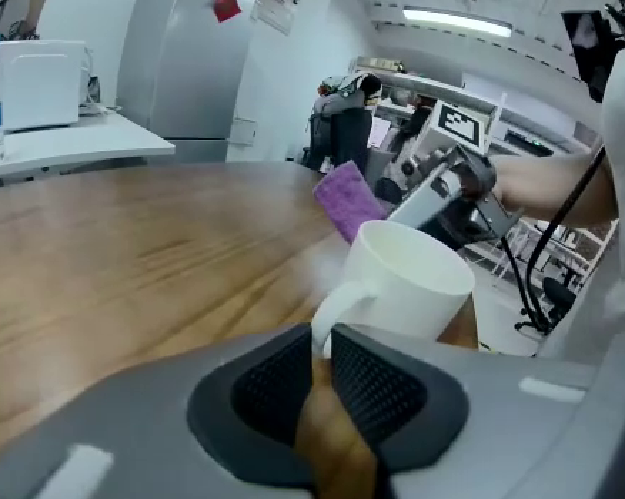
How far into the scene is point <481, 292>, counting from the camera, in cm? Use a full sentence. Measured from the camera, point <481, 292> is 199.6 cm away.
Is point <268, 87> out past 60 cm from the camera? Yes
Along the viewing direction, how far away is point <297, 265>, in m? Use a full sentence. Along the camera's viewing axis, point <297, 265> is 0.247 m out.
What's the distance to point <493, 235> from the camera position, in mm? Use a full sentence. In this image, the depth of point <493, 235> is roughly 193 mm.
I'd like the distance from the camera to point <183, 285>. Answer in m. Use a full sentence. The depth of point <183, 285> is 0.175 m.
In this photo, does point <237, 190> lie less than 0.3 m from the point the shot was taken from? No
